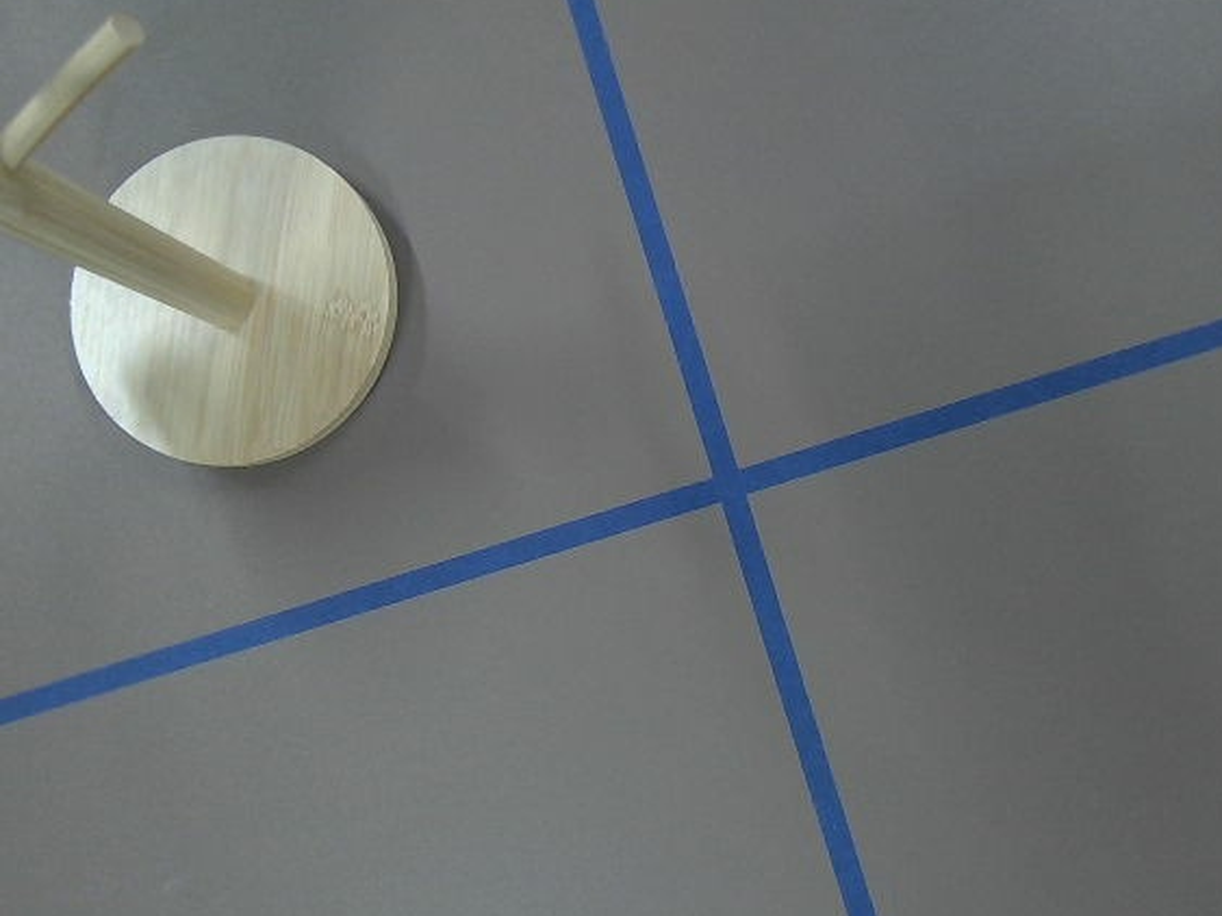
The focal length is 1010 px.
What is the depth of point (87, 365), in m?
0.391
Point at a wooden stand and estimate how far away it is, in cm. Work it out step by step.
Position in the image: (239, 235)
Endpoints: (83, 370), (294, 148)
Size in the image = √((294 - 83)² + (370 - 148)²) = 306 px
True size ≈ 11.9 cm
Distance = focal length × true size / size in the image = 1010 × 11.9 / 306 = 39.3 cm
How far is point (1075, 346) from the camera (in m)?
0.379
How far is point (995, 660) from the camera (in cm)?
37.4
